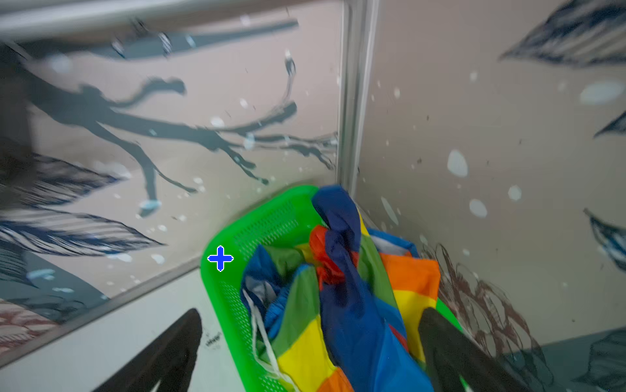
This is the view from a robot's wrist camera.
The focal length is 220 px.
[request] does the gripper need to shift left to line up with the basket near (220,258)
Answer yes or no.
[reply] Yes.
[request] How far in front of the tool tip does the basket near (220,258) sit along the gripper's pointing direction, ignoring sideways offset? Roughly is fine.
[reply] 9 inches ahead.
